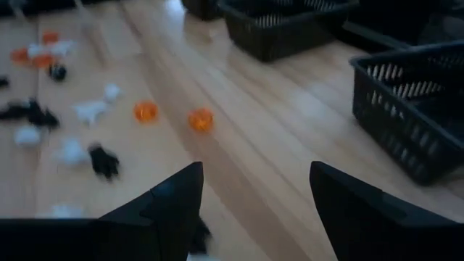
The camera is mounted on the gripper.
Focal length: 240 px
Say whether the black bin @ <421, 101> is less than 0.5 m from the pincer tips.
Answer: Yes
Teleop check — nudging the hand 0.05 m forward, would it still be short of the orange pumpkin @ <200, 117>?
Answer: Yes
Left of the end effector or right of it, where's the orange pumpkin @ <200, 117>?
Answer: For the orange pumpkin @ <200, 117>, it's left.
